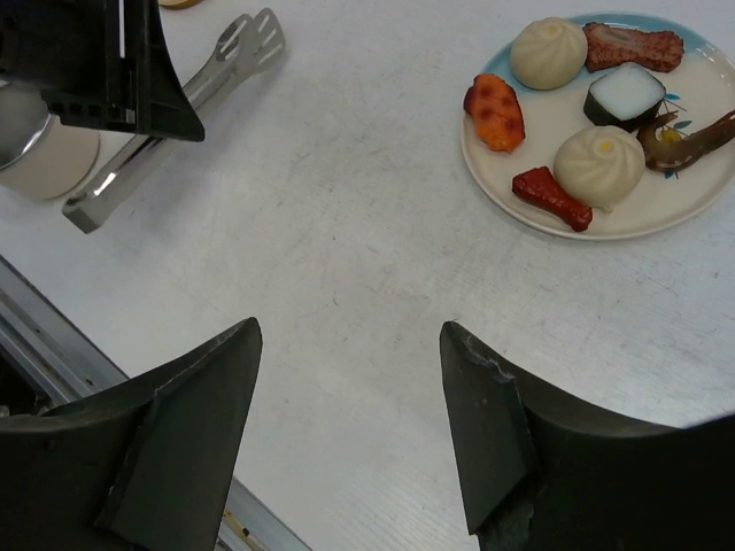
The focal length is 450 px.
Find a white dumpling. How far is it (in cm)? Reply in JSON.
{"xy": [549, 48], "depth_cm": 35.0}
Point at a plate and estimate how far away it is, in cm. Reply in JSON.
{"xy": [664, 200], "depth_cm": 32.2}
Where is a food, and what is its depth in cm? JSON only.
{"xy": [613, 46], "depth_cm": 36.3}
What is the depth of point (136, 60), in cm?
30.4
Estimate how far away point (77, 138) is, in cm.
46.8
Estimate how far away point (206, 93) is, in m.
0.432
